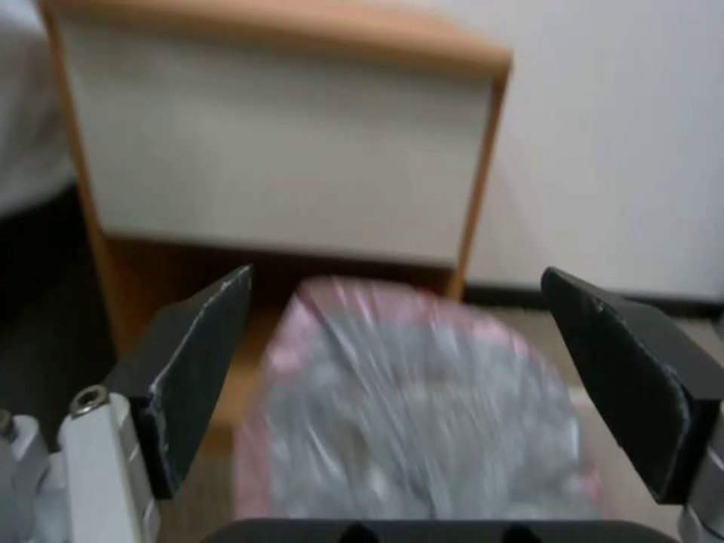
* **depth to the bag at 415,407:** 24.6 cm
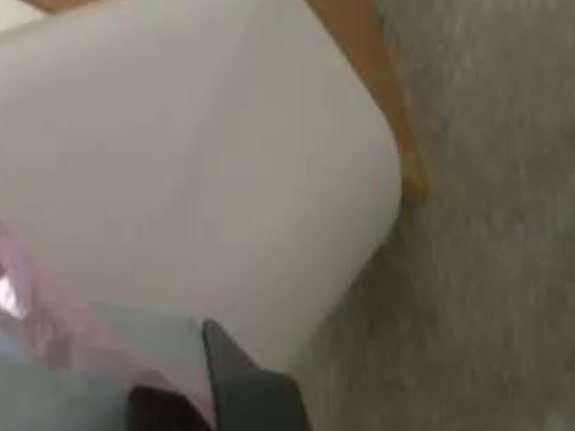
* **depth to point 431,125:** 52.2 cm
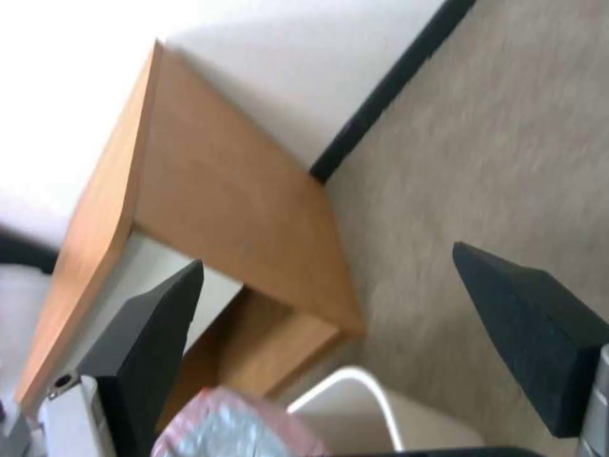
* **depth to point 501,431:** 39.6 cm
